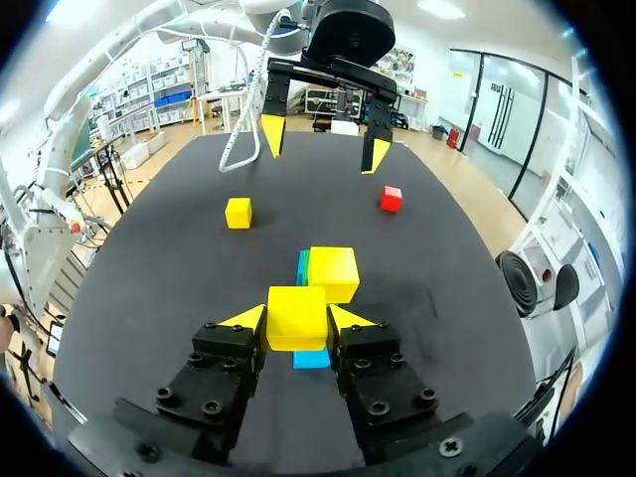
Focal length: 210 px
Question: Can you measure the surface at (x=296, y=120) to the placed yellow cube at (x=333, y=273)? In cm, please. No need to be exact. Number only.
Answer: 371

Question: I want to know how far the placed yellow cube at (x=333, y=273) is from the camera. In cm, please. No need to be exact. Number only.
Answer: 13

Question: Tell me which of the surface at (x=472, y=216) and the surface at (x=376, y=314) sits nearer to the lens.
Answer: surface at (x=376, y=314)

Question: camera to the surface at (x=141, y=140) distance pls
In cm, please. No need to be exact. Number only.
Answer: 234

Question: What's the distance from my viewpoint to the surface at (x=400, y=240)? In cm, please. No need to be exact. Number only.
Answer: 28

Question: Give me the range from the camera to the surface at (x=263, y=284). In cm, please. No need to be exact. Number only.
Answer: 22

